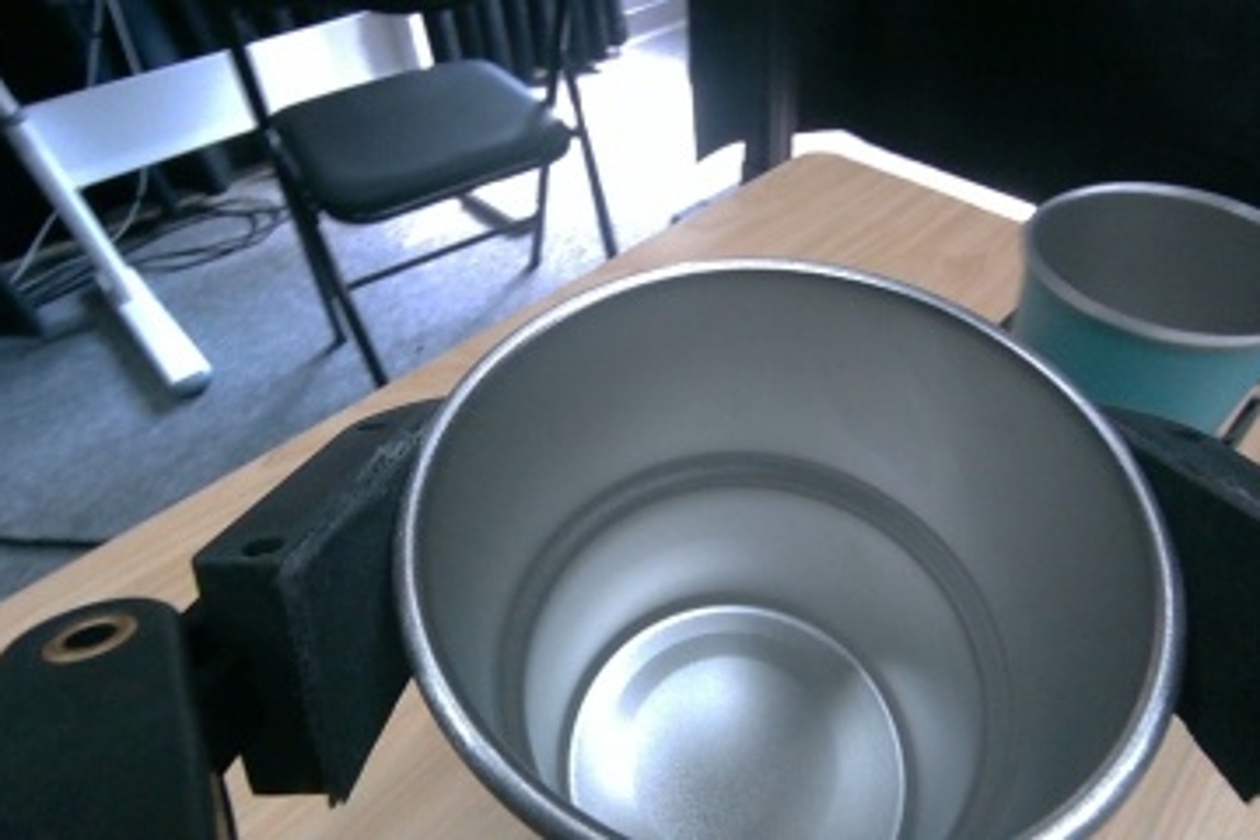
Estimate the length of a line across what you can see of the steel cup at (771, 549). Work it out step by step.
Physical span ~ 7.0 cm
Edges: (400, 549), (1167, 549)
Span in pixels = 1167 - 400 = 767 px
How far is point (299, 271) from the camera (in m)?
1.650
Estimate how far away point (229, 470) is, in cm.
125.2
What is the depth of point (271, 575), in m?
0.062
